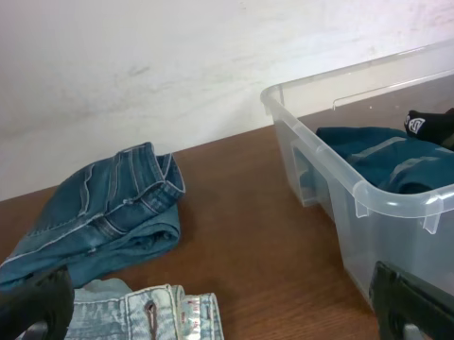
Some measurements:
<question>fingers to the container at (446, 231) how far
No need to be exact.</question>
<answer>16 cm.</answer>
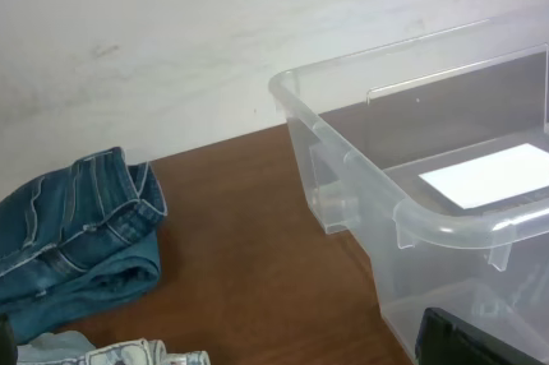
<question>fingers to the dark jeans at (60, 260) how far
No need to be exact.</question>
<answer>30 cm.</answer>
